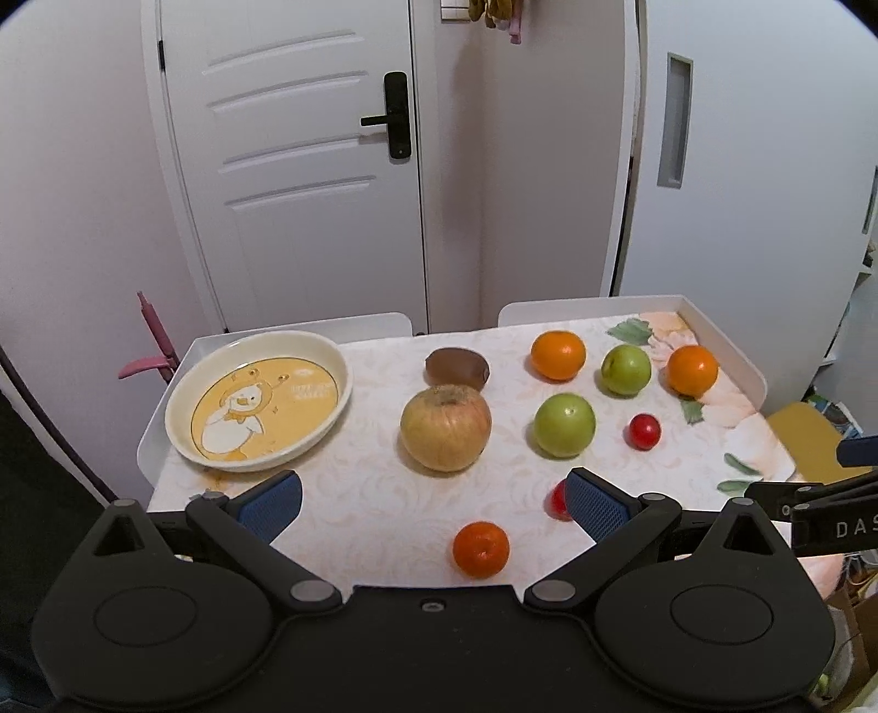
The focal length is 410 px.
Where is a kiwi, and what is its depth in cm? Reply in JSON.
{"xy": [457, 369], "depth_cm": 40.1}
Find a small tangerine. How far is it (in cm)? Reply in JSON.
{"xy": [480, 549], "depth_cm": 25.4}
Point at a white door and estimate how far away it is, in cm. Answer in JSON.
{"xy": [308, 181], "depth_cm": 112.1}
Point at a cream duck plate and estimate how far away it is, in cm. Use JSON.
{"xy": [258, 392], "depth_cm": 41.8}
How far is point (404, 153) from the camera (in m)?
1.093
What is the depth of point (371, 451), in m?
0.361
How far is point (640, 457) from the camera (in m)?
0.337
